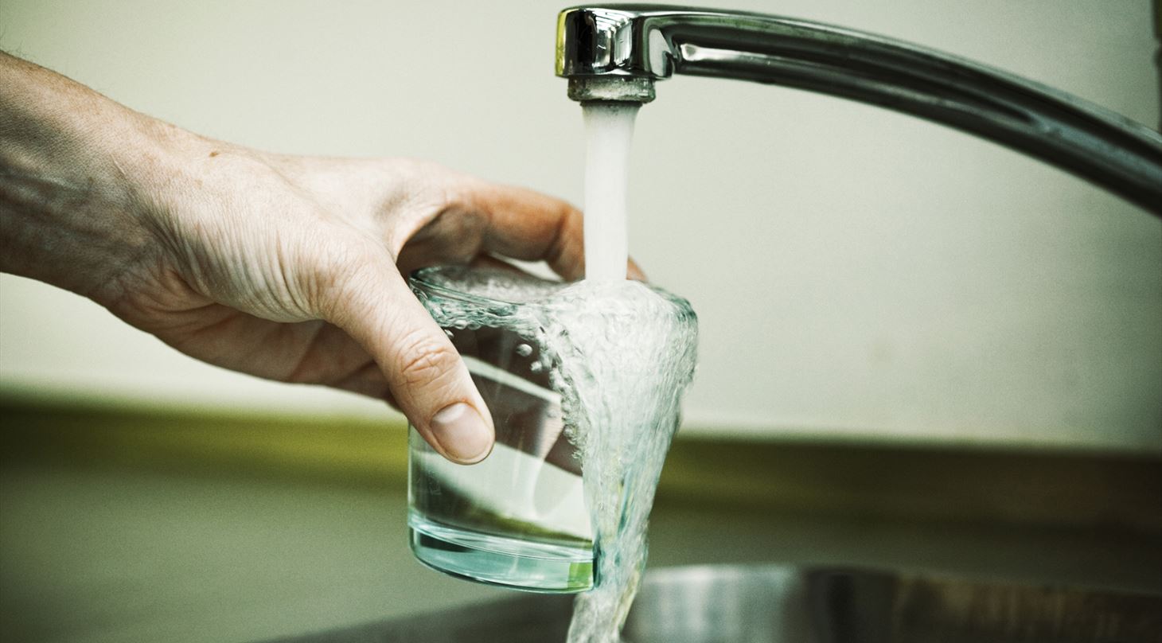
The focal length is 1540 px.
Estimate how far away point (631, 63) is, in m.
0.38
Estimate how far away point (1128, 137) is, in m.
0.43
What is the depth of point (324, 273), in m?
0.42
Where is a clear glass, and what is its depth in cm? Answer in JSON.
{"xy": [520, 470], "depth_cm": 40.8}
